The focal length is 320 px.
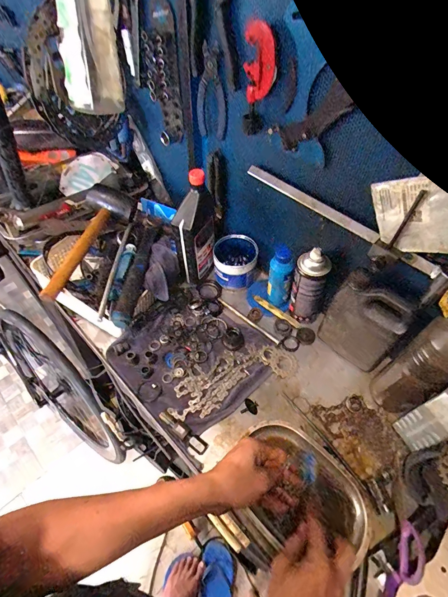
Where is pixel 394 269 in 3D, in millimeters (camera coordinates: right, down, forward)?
(267, -45, 495)

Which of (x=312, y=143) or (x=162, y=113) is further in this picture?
(x=162, y=113)

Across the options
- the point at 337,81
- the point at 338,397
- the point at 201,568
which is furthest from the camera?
the point at 201,568

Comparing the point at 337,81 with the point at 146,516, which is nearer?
the point at 146,516

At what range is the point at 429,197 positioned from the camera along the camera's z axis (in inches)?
16.05

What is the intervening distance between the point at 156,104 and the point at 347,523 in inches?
34.11

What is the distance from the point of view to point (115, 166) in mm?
898

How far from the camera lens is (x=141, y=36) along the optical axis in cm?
61.3

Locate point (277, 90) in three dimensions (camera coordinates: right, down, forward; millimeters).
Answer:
(83, -323, 491)

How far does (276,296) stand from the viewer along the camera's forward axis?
2.301 ft

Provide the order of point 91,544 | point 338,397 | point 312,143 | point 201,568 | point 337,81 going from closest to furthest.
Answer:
point 91,544 < point 337,81 < point 312,143 < point 338,397 < point 201,568

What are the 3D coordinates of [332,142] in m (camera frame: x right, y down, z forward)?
(0.166, -0.241, 0.488)

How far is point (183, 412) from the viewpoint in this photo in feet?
1.857

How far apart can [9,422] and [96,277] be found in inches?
45.18

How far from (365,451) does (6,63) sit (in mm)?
1535

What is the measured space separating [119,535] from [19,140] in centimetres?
109.8

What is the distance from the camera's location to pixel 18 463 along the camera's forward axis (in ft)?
4.406

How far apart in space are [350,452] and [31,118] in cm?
124.1

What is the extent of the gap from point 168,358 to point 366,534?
1.402ft

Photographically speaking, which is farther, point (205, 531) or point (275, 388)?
point (205, 531)

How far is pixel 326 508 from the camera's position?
0.479 metres

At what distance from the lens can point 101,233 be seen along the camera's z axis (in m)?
0.780

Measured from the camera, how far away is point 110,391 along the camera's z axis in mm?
925
